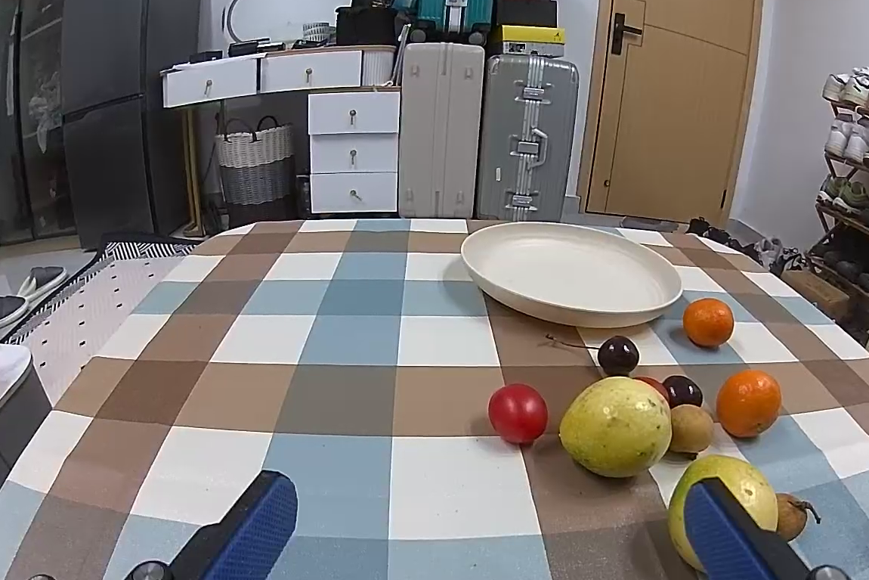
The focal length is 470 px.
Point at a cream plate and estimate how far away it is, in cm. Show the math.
Position in the image: (554, 271)
Edge pixels: (462, 259), (680, 291)
Apparent size = sqrt((680 - 462)**2 + (291 - 259)**2) = 220 px
True size ~ 21.7 cm
Depth = focal length * true size / apparent size = 470 * 21.7 / 220 = 46.4 cm
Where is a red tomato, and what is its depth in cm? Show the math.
Position in the image: (516, 408)
Edge pixels: (517, 384), (517, 444)
Apparent size = 444 - 384 = 60 px
True size ~ 3.4 cm
Depth = focal length * true size / apparent size = 470 * 3.4 / 60 = 26.6 cm
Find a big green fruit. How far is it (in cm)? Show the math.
Position in the image: (616, 426)
Edge pixels: (581, 464), (655, 390)
Apparent size = sqrt((655 - 581)**2 + (464 - 390)**2) = 105 px
True size ~ 5.5 cm
Depth = focal length * true size / apparent size = 470 * 5.5 / 105 = 24.6 cm
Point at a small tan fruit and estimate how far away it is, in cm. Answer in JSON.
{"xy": [692, 426], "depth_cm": 25.4}
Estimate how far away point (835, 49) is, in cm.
147.7
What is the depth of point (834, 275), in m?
1.549
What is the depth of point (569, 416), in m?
0.248
